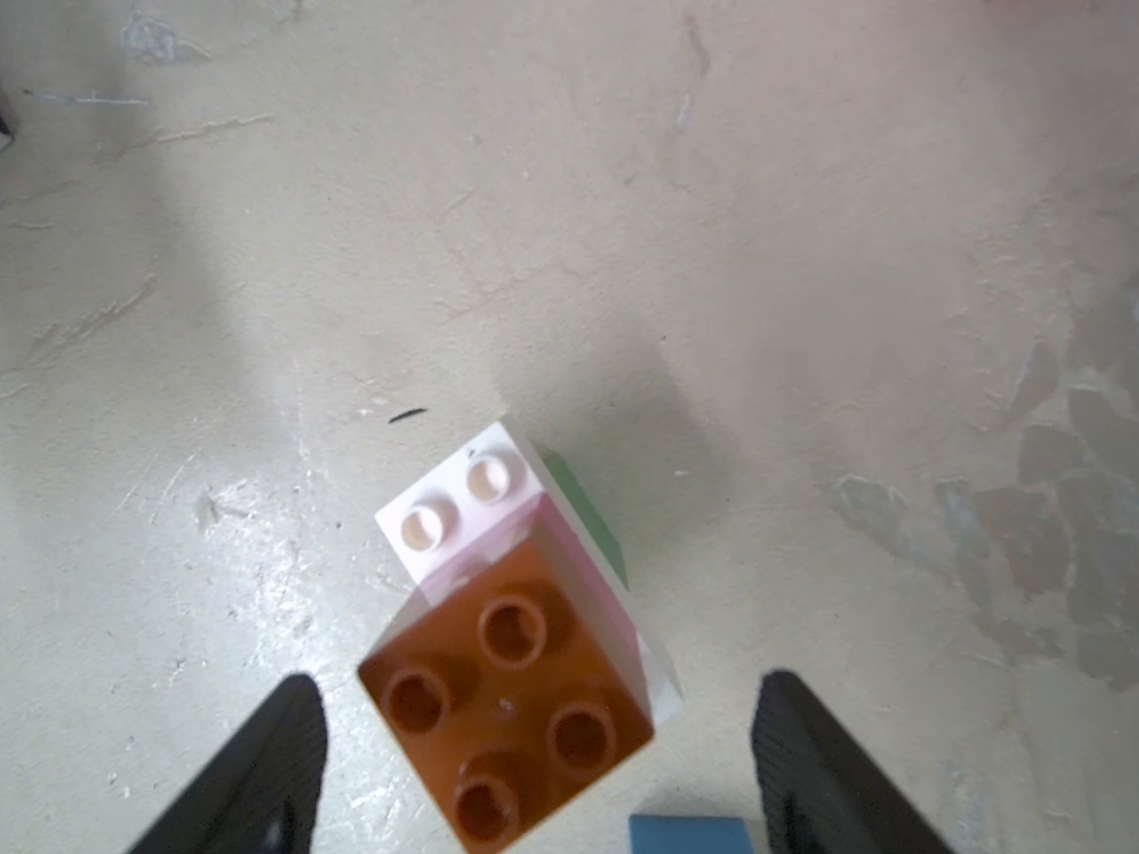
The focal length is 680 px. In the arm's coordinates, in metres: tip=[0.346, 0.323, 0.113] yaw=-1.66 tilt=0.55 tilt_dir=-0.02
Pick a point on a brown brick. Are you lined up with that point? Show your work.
Brown brick: pixel (508, 720)
Where the gripper would land: (543, 723)
Error right in the picture ~ -0.005 m
Error up in the picture ~ 0.000 m
Picture right, in the arm's axes = (cos(yaw), sin(yaw)) = (cos(-1.66), sin(-1.66)) = (-0.089, -0.996)
Picture up, in the arm's axes = (-sin(yaw), cos(yaw)) = (0.996, -0.089)
Move = error right * picture right + error up * picture up = -0.005 * (-0.089, -0.996) + 0.000 * (0.996, -0.089) = (0.000, 0.005) m
Goal = tip + move = (0.346, 0.323) + (0.000, 0.005) = (0.346, 0.328) m
Distance to move = sqrt(0.000**2 + 0.005**2) = 0.005 m
Lined up (within 0.02 m)? 0.005 < 0.02, so yes
